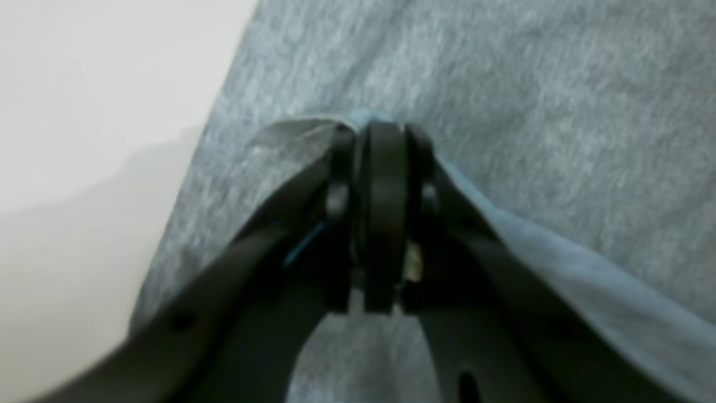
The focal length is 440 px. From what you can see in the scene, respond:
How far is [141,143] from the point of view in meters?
0.152

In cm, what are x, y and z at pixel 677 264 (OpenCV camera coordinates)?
(18.7, 3.7, 24.9)

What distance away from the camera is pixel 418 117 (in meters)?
0.183

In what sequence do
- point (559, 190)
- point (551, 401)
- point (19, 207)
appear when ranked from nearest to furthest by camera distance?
point (551, 401) < point (19, 207) < point (559, 190)

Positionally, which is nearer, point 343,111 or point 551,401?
point 551,401

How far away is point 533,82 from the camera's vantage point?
203 millimetres

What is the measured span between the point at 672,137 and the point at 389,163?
0.225m

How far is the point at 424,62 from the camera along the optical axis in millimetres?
183

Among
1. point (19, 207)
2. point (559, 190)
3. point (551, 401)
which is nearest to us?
point (551, 401)

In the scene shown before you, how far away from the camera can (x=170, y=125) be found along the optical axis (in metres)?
0.155

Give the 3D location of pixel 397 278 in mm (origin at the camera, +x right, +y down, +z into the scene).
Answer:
(9, 17, 98)

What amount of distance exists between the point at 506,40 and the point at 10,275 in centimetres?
20.9

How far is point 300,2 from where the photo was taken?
0.532ft

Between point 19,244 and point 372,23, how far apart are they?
5.64 inches

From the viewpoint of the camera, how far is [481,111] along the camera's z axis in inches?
7.66

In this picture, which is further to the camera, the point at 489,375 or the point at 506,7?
the point at 506,7

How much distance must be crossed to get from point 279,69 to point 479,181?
0.100 metres

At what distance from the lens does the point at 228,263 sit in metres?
0.077

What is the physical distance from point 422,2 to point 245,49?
76mm

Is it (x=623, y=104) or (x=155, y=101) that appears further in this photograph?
(x=623, y=104)

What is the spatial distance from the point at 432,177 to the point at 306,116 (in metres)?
0.084

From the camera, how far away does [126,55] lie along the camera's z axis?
148 millimetres

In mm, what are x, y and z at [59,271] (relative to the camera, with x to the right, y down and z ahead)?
(-97, 22, 149)
